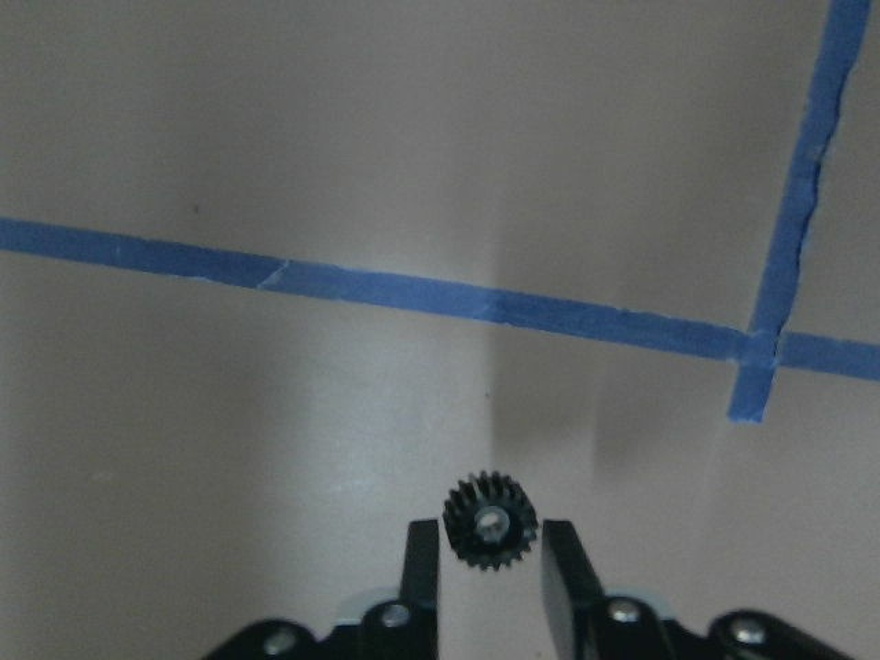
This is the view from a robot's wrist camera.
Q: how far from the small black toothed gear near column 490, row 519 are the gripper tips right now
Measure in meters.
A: 0.012 m
